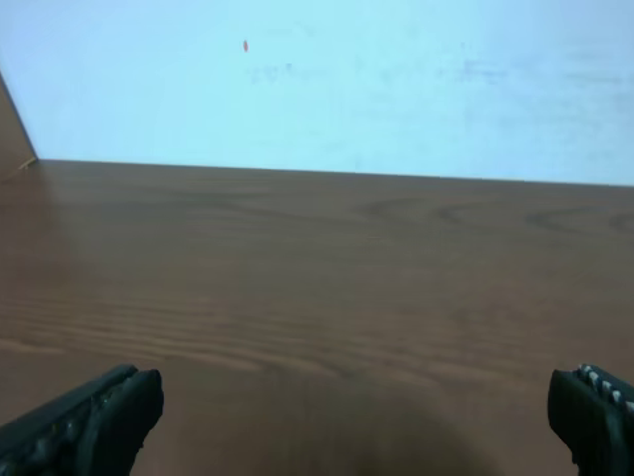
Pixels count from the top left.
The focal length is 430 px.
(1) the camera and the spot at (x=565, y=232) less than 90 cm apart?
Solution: Yep
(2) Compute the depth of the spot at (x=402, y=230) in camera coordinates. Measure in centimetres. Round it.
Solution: 48 cm
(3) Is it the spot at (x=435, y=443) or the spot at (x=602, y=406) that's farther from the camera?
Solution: The spot at (x=435, y=443)
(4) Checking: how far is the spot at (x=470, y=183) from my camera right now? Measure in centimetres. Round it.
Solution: 57 cm
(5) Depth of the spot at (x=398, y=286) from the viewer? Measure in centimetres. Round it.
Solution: 40 cm
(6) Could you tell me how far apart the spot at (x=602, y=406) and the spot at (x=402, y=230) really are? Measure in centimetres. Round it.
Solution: 41 cm
